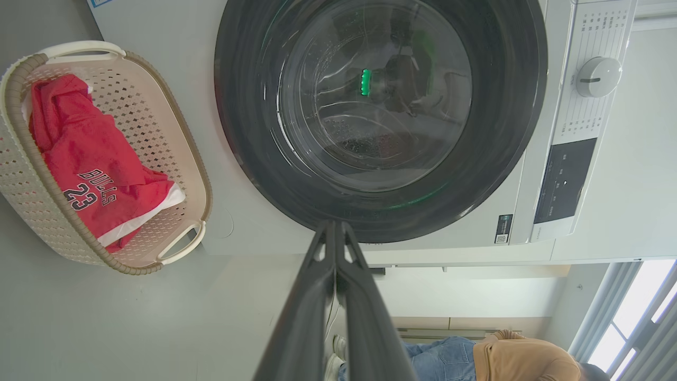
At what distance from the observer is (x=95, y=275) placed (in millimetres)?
373

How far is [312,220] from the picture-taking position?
461mm

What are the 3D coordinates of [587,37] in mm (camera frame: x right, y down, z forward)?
(324, -216, 320)

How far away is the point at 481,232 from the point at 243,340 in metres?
0.670

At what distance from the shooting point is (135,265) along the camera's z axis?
12.66 inches

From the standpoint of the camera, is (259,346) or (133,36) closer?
(133,36)

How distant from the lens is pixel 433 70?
0.386m

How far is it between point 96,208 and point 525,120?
57.0 cm

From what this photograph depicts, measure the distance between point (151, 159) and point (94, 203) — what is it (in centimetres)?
13.2

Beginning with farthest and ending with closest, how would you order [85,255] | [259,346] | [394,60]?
[259,346] > [394,60] > [85,255]

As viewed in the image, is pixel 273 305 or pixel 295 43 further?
pixel 273 305

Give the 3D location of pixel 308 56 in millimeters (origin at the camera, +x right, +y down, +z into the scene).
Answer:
(-48, -219, 387)

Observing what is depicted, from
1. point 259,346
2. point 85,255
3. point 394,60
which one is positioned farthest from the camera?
point 259,346

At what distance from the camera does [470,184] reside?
16.25 inches

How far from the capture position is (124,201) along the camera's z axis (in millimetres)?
331

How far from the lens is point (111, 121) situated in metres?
0.303

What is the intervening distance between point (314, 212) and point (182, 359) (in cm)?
41.1

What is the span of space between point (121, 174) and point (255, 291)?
582 millimetres

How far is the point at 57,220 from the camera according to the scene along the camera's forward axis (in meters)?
0.258

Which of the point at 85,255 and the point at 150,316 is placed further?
the point at 150,316

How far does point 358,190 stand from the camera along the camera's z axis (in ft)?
1.507

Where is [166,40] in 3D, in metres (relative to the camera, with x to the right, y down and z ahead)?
(-0.266, -0.249, 0.384)

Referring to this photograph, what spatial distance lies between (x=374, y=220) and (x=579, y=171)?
0.344m
